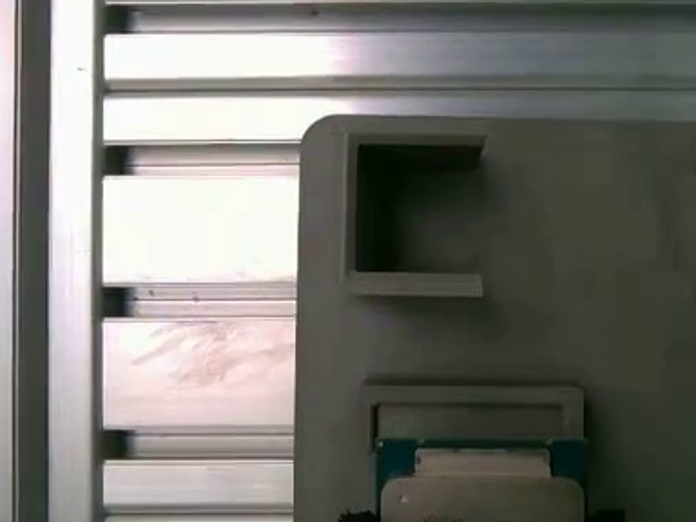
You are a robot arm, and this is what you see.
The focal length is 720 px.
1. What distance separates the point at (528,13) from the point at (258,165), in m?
I'd say 0.088 m.
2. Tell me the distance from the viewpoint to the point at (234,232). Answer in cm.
The point at (234,232) sits about 20.6 cm away.
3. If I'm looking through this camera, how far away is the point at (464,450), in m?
It's 0.161 m away.
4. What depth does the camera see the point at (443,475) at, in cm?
Estimated at 15.1 cm.
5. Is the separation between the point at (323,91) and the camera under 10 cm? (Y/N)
N
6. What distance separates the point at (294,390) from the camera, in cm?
Around 20.4 cm.
